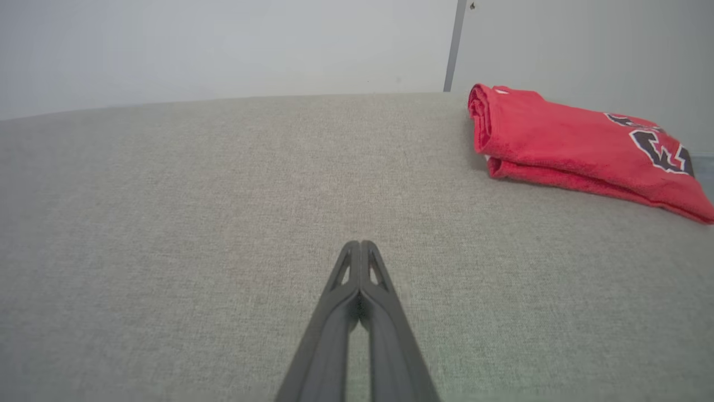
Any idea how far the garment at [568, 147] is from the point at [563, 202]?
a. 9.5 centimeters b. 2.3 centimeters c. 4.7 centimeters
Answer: c
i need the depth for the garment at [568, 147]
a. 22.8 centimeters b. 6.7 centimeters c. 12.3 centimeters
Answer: a
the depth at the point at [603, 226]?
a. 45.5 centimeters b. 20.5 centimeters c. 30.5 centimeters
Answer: b
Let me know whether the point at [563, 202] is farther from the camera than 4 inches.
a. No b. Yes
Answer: b
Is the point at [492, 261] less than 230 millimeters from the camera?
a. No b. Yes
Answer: b
